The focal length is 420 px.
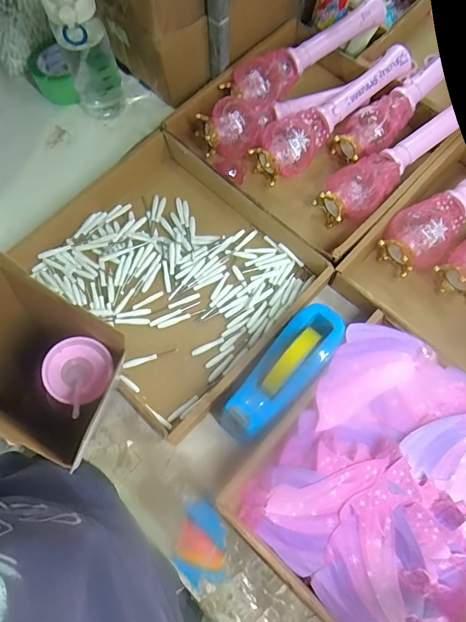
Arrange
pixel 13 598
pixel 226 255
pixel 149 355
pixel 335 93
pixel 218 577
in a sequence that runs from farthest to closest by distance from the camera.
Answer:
pixel 335 93
pixel 226 255
pixel 149 355
pixel 218 577
pixel 13 598

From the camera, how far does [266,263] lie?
27.25 inches

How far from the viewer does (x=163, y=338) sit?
0.645 meters

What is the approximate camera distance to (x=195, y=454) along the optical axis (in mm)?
590

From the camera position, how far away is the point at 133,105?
82.7cm

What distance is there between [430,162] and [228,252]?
1.252 ft

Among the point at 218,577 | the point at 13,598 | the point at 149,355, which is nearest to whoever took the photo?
the point at 13,598

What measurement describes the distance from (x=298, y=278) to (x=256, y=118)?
0.301 meters

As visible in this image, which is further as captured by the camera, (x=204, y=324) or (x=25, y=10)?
(x=25, y=10)

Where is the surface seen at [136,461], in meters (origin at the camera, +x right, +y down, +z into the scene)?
(-0.134, 0.209, 0.586)

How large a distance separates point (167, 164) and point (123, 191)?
0.333 ft

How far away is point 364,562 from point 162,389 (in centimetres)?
34.0

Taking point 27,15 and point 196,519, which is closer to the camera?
point 196,519

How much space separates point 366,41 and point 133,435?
2.932 feet

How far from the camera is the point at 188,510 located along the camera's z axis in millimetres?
552

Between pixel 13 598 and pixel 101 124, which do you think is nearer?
pixel 13 598

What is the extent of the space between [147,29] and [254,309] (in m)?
0.490

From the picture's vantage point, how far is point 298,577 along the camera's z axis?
51.3cm

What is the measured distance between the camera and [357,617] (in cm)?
48.9

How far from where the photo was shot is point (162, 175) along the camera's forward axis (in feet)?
2.480

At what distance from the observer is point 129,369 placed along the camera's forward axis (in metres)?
0.623

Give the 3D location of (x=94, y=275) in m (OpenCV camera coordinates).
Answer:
(-0.222, -0.057, 0.676)

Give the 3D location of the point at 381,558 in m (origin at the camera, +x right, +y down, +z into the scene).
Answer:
(0.175, 0.290, 0.495)
